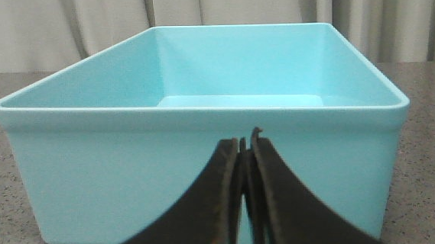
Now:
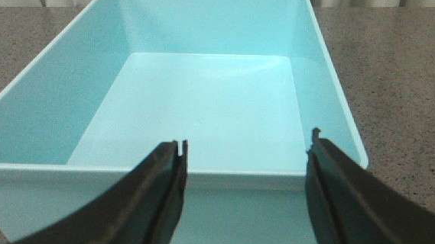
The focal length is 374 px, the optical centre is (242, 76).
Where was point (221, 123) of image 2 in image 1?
hidden
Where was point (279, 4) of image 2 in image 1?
[307, 41]
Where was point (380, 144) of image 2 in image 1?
[425, 159]
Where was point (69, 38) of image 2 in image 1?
[113, 58]
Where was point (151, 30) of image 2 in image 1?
[186, 72]
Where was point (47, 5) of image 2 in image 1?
hidden
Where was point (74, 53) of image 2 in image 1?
[116, 73]
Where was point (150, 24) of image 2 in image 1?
[185, 67]
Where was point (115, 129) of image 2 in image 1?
hidden
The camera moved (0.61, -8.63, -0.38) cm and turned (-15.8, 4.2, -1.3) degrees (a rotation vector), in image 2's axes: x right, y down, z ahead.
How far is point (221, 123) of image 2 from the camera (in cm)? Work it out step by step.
In image 1: hidden, so can't triangulate
Depth by eye ~ 39.1 cm
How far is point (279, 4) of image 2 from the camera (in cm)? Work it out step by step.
In image 1: (307, 41)
Lens distortion: small
With the camera's turn undone = (307, 41) rotated by (15.8, -4.2, 1.3) degrees = (284, -66)
Parallax in y = -66 - 4 = -70 px
Pixels from centre = -66 - 76 = -142 px
Depth = (focal length * move down - pixels from centre * move ahead) / parallax = (374 * (-8.63) - (-142) * (-0.38)) / (-70) = (-3227.62 - 53.96) / (-70) = -3281.58 / (-70) = 46.9 cm
